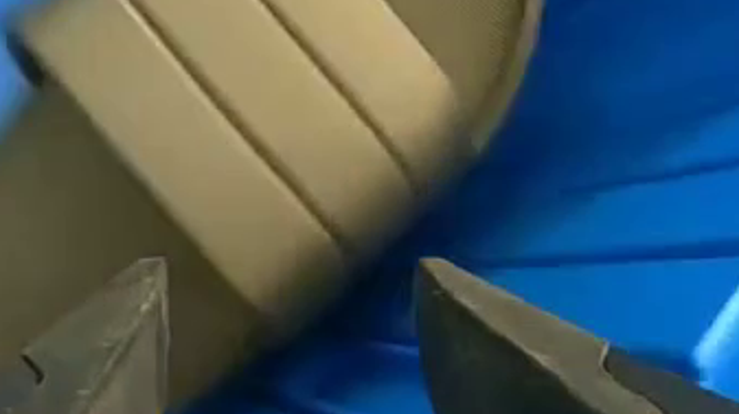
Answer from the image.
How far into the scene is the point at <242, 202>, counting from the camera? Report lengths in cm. About 15.2 cm.
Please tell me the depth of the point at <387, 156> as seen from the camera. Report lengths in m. About 0.168 m.
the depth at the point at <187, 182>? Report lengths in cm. About 14.9 cm.
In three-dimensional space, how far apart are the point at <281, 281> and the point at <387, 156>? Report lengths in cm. About 3.8 cm.
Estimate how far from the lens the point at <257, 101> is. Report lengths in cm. About 15.5 cm.
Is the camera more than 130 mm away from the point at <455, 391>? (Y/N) N.
